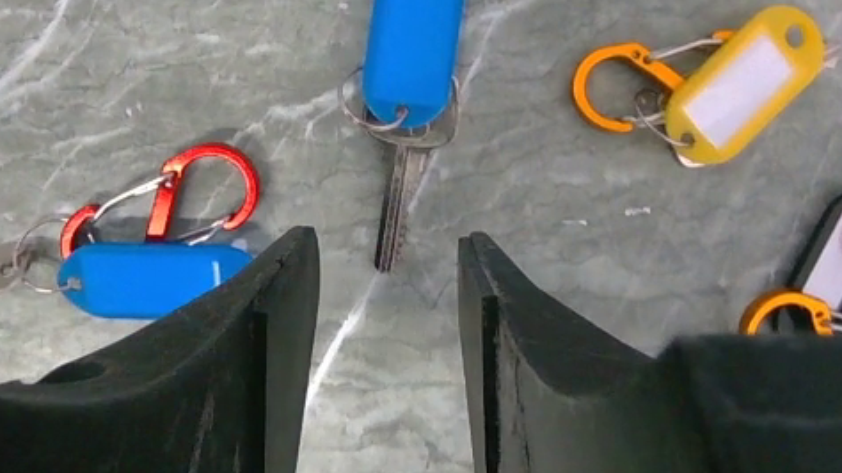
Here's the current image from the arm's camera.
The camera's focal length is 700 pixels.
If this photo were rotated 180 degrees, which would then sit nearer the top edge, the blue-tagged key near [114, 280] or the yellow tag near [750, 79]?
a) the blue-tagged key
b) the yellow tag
a
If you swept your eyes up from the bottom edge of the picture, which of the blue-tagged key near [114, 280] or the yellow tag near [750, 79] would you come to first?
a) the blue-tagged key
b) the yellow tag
a
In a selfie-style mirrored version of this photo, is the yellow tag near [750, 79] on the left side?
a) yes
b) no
a
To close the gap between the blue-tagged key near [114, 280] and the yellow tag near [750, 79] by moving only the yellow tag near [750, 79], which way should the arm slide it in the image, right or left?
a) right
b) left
b
